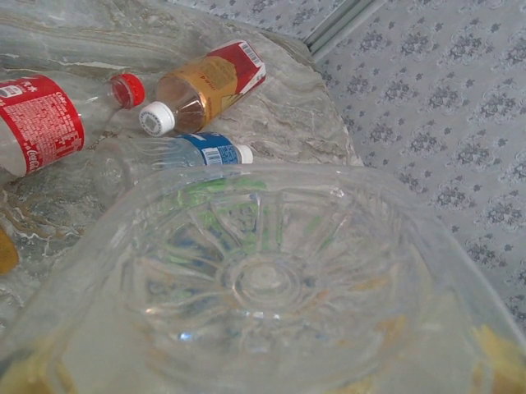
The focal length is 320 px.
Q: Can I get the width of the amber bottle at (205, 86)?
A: 6.0 centimeters
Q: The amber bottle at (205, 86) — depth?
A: 32.9 centimeters
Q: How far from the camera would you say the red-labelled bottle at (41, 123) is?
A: 21.7 centimeters
